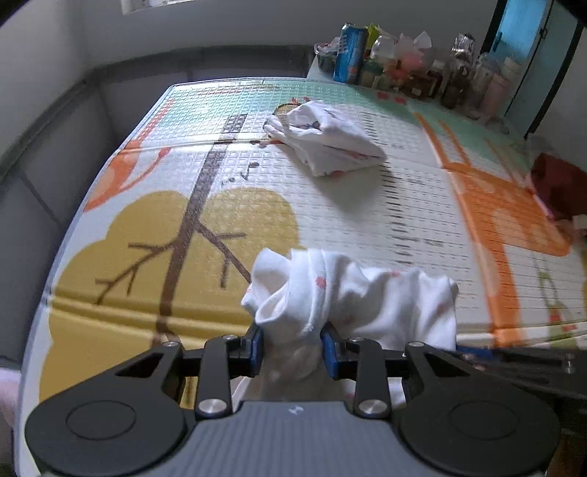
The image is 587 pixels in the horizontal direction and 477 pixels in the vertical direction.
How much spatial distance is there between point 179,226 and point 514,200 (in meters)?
0.56

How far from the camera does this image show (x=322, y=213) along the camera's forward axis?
0.32 metres

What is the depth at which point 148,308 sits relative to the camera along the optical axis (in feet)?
0.83

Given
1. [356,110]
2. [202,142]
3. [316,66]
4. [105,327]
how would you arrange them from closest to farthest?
[105,327]
[202,142]
[356,110]
[316,66]

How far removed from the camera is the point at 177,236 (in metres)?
0.30

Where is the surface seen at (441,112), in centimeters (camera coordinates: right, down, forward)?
(37.6, -37.9, 55.3)

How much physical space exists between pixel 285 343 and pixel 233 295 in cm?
14.2

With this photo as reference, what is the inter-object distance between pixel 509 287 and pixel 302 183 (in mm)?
313

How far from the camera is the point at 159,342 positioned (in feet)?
0.77

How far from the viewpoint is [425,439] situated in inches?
1.79

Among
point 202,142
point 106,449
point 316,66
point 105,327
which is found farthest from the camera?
point 316,66

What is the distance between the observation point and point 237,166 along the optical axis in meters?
0.36

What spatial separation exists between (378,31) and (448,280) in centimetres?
74.5

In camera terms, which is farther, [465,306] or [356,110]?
[356,110]

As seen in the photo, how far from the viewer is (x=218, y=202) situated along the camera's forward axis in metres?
0.32

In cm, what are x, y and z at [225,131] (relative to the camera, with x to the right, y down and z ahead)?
(-11.8, -22.1, 42.2)

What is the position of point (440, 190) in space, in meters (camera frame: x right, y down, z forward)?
(0.221, -0.106, 0.362)

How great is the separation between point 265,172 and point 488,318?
1.107 ft

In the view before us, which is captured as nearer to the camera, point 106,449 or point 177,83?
point 106,449

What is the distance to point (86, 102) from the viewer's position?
96.4cm

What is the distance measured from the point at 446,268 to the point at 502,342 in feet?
0.39

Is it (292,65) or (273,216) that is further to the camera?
(292,65)

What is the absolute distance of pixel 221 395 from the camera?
2.50 inches
